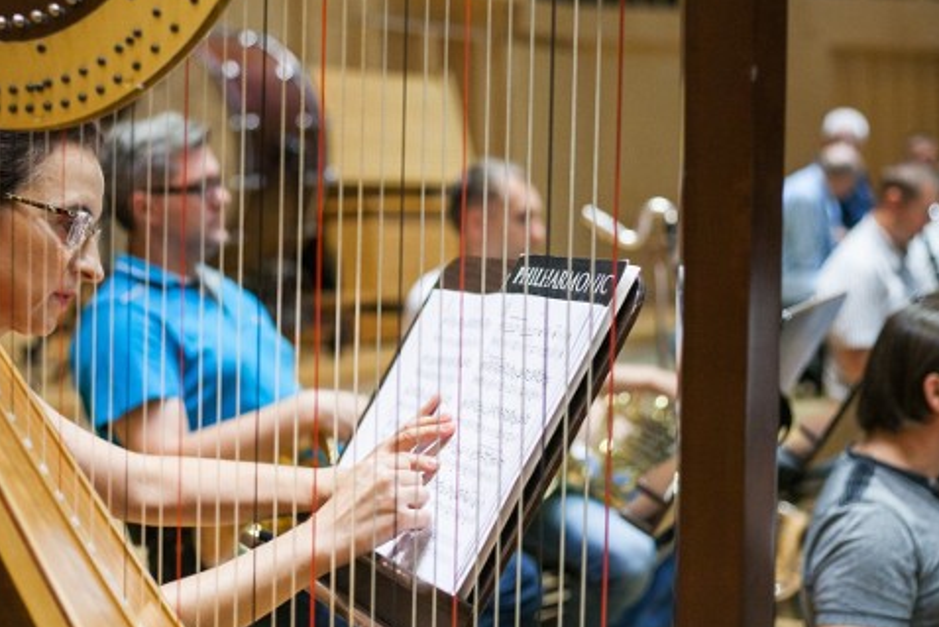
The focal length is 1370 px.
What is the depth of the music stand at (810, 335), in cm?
290.6
